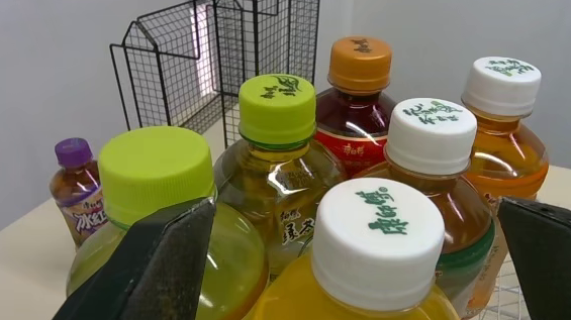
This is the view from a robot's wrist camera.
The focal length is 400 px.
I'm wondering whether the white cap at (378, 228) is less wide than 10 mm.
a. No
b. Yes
a

